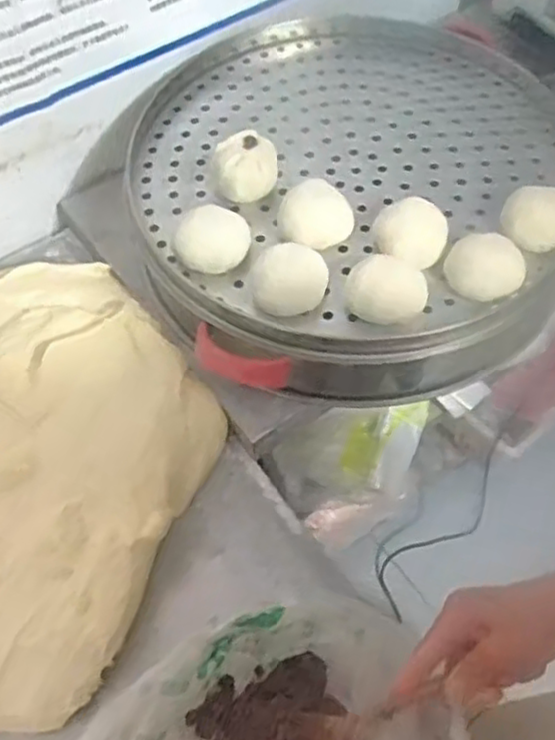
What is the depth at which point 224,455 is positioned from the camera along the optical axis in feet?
2.354

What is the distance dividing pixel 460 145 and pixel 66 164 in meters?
0.447

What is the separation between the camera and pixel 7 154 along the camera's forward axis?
788 mm

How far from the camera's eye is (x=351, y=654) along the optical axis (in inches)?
21.44

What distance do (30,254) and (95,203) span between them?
0.107 m

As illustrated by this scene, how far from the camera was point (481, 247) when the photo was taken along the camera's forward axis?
67.2 cm

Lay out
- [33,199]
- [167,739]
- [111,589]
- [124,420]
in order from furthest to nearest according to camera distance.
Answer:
1. [33,199]
2. [124,420]
3. [111,589]
4. [167,739]

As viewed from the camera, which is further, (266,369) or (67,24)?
(67,24)

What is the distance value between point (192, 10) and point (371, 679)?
27.64 inches

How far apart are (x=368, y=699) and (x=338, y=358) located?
283 mm

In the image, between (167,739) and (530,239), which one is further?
(530,239)

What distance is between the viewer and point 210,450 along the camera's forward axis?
684 millimetres

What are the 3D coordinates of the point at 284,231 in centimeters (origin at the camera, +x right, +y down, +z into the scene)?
(0.8, -13.7, 71.7)

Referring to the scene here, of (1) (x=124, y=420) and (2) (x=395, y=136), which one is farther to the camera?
(2) (x=395, y=136)

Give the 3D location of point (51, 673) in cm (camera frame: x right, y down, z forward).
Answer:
(-17.6, 23.8, 56.5)

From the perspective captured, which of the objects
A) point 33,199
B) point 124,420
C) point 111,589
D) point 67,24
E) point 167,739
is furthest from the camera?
point 33,199

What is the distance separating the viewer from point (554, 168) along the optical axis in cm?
78.4

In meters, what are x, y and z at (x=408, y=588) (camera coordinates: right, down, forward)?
(0.256, 0.426, 1.369)

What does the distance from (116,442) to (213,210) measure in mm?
239

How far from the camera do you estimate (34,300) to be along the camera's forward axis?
0.733 m

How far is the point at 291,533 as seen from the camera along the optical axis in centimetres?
68.2

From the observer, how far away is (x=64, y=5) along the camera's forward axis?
72.1 cm

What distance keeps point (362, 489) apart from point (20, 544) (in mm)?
536
